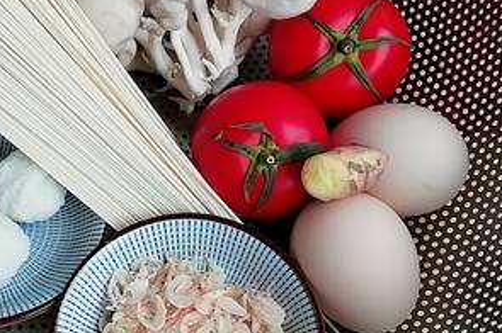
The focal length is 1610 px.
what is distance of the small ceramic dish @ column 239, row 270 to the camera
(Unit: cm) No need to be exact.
57

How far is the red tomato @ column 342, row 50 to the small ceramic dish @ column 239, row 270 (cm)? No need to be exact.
9

